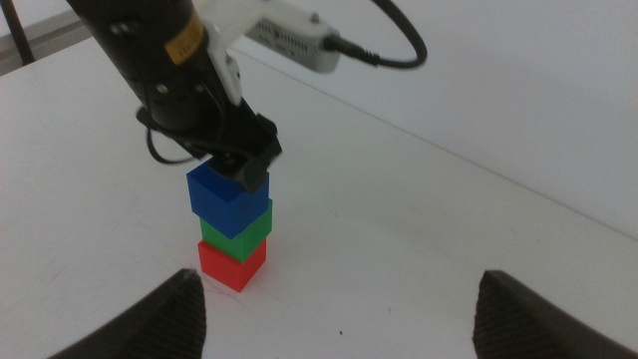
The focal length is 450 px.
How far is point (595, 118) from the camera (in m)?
0.550
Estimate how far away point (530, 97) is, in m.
0.580
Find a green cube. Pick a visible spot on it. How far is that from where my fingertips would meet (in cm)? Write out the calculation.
Where the fingertips would meet: pixel (344, 298), depth: about 11.9 cm
Green cube: pixel (237, 245), depth: about 43.8 cm
Forward = object depth - fingertip depth = 43.8 - 11.9 = 31.9 cm
Right of the fingertips: about -8.6 cm
Down from the fingertips: about 3.4 cm
Total distance = sqrt(forward^2 + right^2 + down^2) = sqrt(31.9^2 + (-8.6)^2 + 3.4^2) = 33.2 cm
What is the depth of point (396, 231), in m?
0.577
